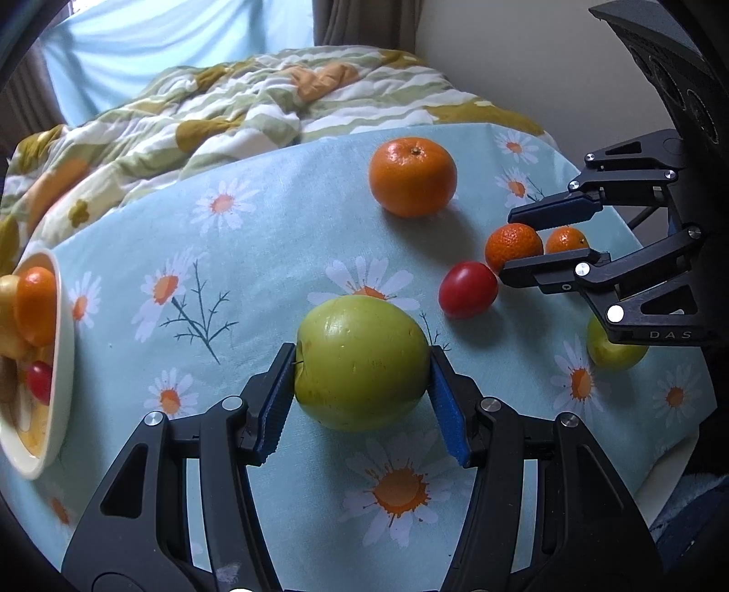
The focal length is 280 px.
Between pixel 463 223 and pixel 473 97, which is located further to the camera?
pixel 473 97

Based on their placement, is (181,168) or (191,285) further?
(181,168)

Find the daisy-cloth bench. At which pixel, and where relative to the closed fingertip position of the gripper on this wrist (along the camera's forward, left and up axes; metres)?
(255, 255), offset (0.036, 0.066, 0.049)

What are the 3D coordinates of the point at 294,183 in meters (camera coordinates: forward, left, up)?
(0.197, 0.051, 0.071)

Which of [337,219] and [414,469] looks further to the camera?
[337,219]

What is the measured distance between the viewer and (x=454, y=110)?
479mm

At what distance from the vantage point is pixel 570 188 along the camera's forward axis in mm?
121

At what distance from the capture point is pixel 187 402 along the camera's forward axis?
0.121 meters

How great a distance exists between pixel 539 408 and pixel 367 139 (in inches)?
9.67

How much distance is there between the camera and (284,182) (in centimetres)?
19.7

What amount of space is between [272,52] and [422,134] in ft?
4.156

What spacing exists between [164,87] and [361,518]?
1.175 m

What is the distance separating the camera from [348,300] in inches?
4.01

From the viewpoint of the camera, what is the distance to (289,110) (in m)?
0.537

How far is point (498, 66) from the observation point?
0.617 meters

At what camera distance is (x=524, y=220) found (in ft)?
0.474

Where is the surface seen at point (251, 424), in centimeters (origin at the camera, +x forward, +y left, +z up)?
(6.8, 3.2, -4.2)

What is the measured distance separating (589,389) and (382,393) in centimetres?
16.0
